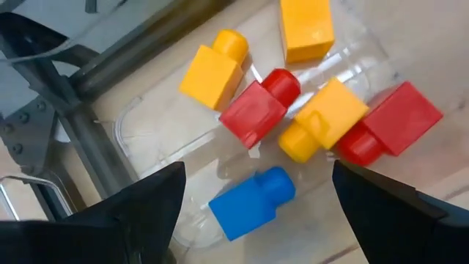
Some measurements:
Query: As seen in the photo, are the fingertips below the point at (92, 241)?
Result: no
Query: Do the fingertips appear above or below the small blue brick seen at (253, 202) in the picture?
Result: above
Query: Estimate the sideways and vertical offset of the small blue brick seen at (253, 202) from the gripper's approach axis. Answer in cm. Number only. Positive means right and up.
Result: 0.2, -4.8
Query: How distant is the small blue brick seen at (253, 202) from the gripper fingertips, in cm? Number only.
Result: 6.7
